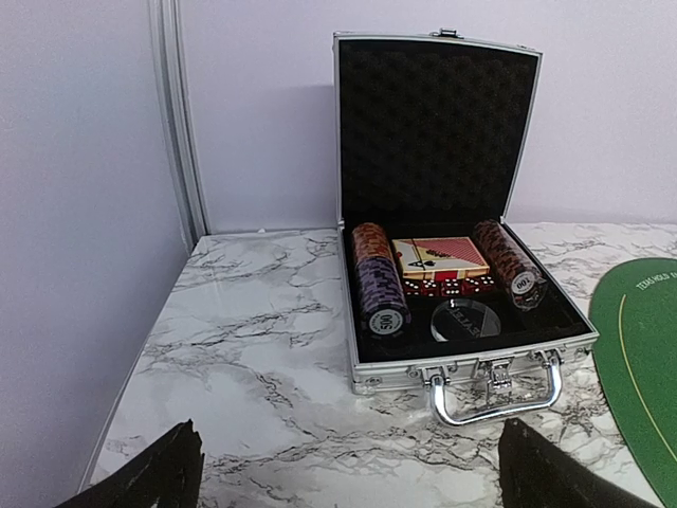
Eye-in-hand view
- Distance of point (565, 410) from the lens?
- Approximately 219 mm.
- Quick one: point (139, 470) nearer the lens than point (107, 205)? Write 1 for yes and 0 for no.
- 1
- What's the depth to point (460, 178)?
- Approximately 372 mm.
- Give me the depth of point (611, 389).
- Approximately 224 mm.
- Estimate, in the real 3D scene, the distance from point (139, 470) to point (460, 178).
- Approximately 381 mm.
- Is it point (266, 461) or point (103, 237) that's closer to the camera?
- Point (266, 461).
